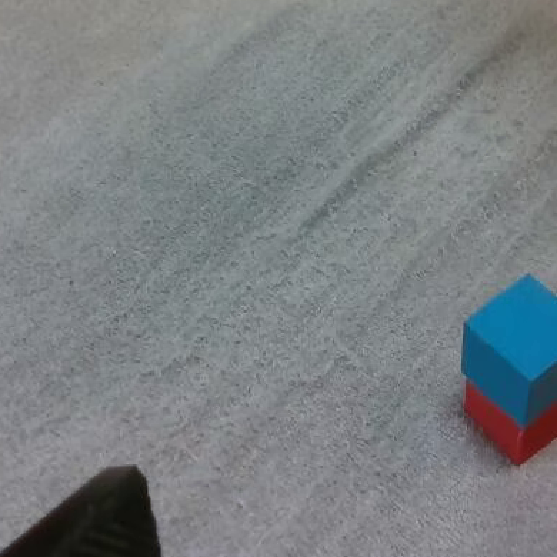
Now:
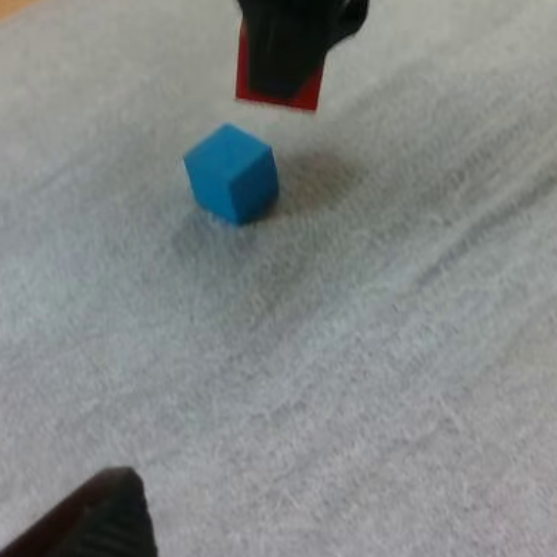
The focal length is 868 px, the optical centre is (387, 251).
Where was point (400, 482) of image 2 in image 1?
[299, 423]
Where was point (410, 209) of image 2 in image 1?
[294, 153]
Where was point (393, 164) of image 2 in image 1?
[274, 110]
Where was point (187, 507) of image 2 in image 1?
[80, 472]
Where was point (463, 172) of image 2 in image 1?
[346, 112]
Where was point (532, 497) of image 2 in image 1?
[430, 424]
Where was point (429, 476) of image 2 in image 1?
[328, 414]
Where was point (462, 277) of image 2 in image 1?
[350, 217]
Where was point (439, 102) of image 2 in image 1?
[317, 44]
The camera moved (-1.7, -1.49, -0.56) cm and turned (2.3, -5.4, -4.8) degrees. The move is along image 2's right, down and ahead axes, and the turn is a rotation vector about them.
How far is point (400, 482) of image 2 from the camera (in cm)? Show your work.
In image 1: (299, 423)
Lens distortion: small
Without the rotation = (299, 423) rotated by (-2.3, 5.4, 4.8) degrees = (365, 454)
Disparity in x = 365 - 400 = -35 px
Pixels from centre = 365 - 387 = -22 px
Depth = (focal length * move right - pixels from centre * move ahead) / disparity = (868 * (-1.7) - (-22) * (-0.56)) / (-35) = (-1475.6 - 12.32) / (-35) = -1487.92 / (-35) = 42.5 cm
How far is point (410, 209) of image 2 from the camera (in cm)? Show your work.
In image 1: (294, 153)
Lens distortion: small
Without the rotation = (294, 153) rotated by (-2.3, 5.4, 4.8) degrees = (383, 185)
Disparity in x = 383 - 410 = -27 px
Pixels from centre = 383 - 387 = -4 px
Depth = (focal length * move right - pixels from centre * move ahead) / disparity = (868 * (-1.7) - (-4) * (-0.56)) / (-27) = (-1475.6 - 2.24) / (-27) = -1477.84 / (-27) = 54.7 cm
